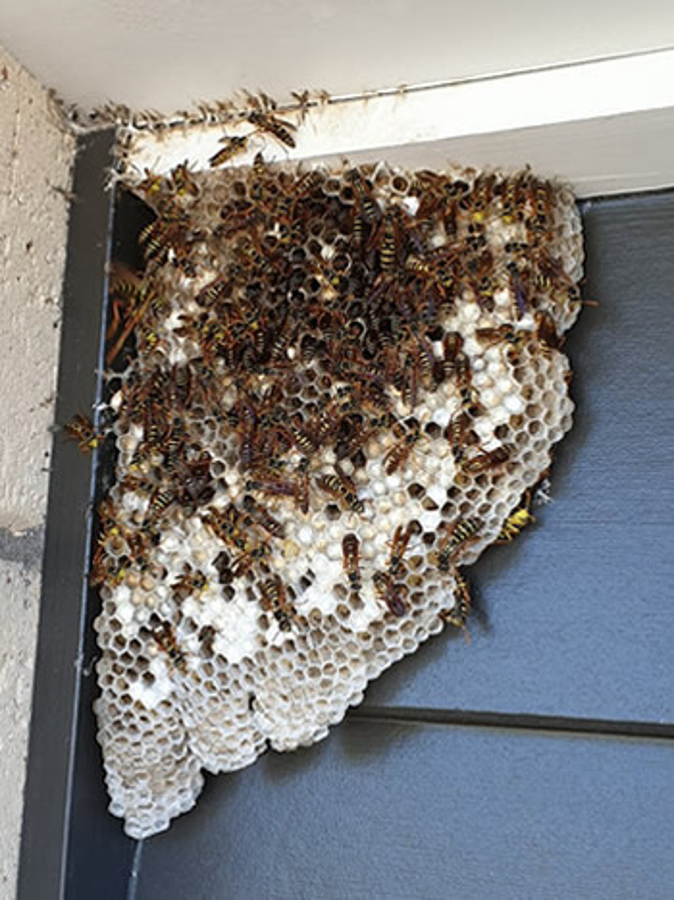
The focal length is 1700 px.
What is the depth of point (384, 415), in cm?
40.1
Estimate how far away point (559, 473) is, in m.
0.408
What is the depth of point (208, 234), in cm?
42.5
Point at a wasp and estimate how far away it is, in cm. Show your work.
Position in the image: (459, 606)
Edges: (457, 569), (466, 640)
Size in pixels = √((466 - 457)² + (640 - 569)²) = 72 px
Real size ≈ 1.7 cm
Distance from the camera = focal length × real size / size in pixels = 1700 × 1.7 / 72 = 40.1 cm
